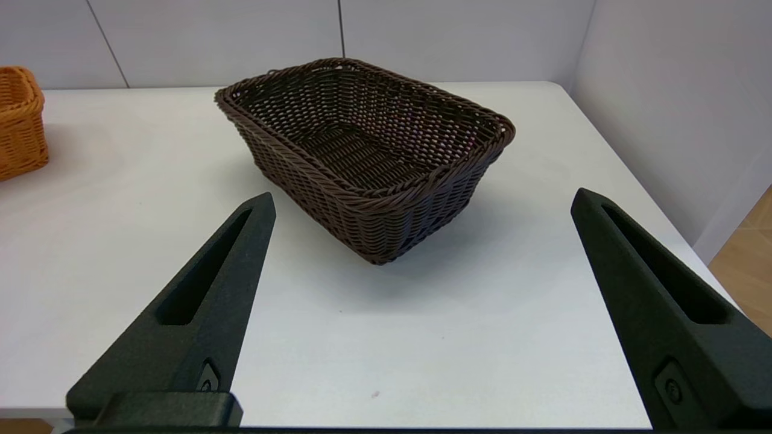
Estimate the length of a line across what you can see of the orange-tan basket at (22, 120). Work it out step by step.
Actual size ~ 14.7 cm
Opposite edges: (24, 67), (24, 173)
Apparent size = 173 - 67 = 106 px
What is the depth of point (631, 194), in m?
0.438
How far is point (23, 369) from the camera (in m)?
0.289
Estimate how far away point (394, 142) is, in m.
0.489
